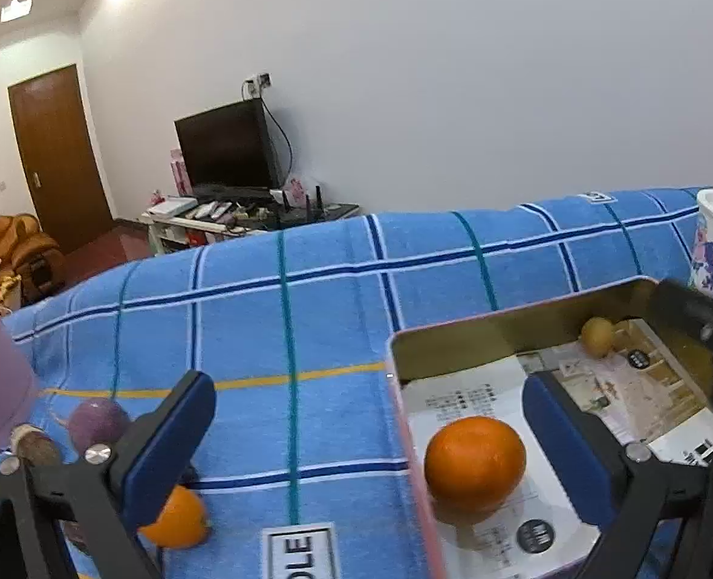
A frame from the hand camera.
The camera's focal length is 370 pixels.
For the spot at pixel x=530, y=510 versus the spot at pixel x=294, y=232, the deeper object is the spot at pixel x=294, y=232.
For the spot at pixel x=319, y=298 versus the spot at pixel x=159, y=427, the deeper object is the spot at pixel x=319, y=298.
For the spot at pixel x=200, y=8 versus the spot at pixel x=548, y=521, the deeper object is the spot at pixel x=200, y=8.
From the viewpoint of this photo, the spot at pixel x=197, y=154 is 185.9 centimeters away.
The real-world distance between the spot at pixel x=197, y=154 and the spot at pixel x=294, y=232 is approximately 190.1 centimeters.
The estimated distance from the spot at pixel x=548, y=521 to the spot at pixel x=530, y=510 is 1.1 centimeters.
